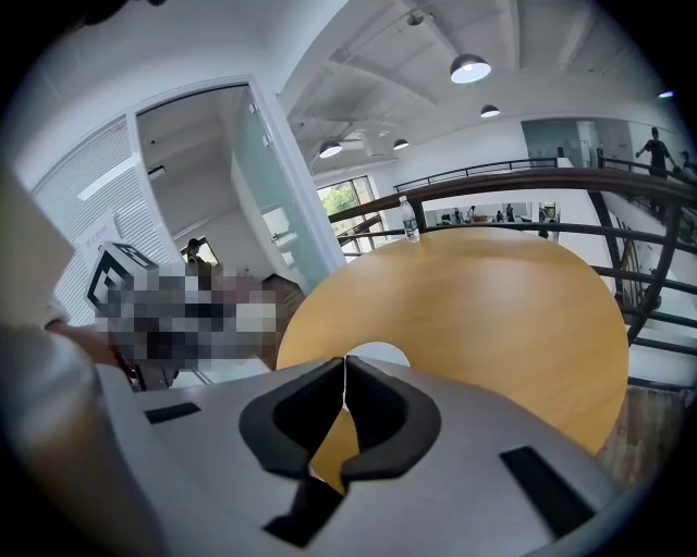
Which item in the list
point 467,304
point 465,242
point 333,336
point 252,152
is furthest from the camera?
point 252,152

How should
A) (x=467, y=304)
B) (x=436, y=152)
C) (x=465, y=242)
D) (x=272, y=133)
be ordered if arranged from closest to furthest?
(x=467, y=304) < (x=465, y=242) < (x=272, y=133) < (x=436, y=152)

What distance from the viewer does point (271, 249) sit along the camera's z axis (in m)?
3.170

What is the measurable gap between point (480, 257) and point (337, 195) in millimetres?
5357

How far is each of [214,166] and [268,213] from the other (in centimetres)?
285.3

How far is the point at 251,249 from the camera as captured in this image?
355.3 centimetres

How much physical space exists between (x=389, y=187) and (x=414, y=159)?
59.26 inches

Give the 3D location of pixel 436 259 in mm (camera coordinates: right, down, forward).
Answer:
(317, -52, 544)

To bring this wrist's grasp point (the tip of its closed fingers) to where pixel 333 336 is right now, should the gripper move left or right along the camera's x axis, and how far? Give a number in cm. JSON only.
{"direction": "left", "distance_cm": 3.0}

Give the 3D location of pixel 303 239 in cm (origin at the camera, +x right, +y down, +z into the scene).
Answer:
(-39.9, -30.7, 142.8)

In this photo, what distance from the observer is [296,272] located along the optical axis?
1.973 meters

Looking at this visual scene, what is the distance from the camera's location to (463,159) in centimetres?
412.1

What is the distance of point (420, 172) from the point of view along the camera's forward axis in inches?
213.04

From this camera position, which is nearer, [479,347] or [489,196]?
[479,347]

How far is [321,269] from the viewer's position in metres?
1.485

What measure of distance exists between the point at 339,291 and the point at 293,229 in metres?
1.063

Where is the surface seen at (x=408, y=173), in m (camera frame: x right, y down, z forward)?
(2.458, -4.038, 5.749)

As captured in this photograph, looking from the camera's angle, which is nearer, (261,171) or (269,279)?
(261,171)

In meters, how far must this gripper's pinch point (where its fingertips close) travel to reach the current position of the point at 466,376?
0.247

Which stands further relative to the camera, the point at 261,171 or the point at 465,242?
the point at 261,171

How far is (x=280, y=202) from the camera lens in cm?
135.5

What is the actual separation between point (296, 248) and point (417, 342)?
1.530 meters

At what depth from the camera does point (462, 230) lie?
660 millimetres

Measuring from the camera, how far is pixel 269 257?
3617mm

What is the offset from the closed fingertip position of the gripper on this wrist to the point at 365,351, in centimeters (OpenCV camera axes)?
(4.5, 11.4, 22.2)

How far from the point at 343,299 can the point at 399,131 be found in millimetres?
6758

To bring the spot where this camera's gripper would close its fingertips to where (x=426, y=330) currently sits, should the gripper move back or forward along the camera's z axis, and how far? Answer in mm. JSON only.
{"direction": "forward", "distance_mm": 213}
